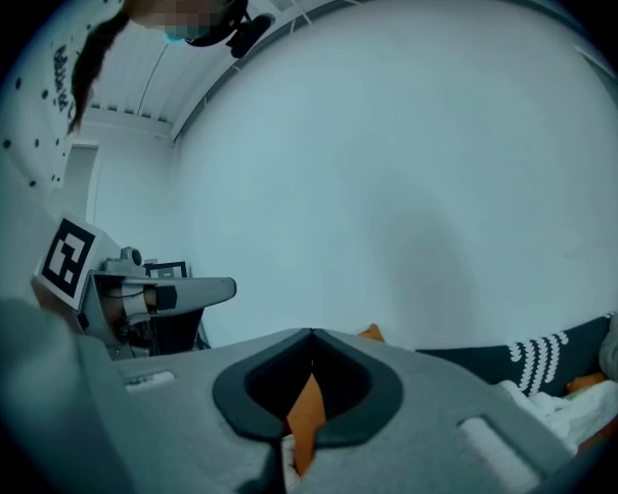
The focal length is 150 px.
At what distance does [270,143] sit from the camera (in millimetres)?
664

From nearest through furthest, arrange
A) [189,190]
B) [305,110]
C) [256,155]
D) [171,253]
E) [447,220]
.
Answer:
[447,220]
[305,110]
[256,155]
[189,190]
[171,253]

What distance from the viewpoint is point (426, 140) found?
0.354 meters

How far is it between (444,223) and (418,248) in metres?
0.105

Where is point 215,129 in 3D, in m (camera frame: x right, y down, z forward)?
(-0.736, -0.926, 0.945)

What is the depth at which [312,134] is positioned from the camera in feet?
1.809

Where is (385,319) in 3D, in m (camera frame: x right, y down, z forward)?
(0.253, 0.242, 0.452)

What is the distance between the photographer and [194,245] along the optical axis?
44.08 inches

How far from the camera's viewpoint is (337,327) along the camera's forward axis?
540mm

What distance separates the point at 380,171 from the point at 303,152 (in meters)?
0.318

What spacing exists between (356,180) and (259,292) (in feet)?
2.165

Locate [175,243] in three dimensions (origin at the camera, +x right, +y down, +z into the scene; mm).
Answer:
(-1484, -44, 1418)

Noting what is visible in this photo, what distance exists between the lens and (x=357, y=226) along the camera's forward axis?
19.30 inches

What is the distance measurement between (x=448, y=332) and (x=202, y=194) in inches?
62.14

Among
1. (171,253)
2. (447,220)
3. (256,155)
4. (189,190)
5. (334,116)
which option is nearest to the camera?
(447,220)

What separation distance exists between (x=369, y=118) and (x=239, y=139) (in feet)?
2.435

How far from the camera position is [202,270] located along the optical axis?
42.24 inches

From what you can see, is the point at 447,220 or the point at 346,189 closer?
the point at 447,220

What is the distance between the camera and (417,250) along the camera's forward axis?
0.399 meters

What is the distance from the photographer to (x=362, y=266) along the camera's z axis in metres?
0.487

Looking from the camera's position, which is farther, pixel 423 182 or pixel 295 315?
pixel 295 315

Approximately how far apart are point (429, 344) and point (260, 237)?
797mm
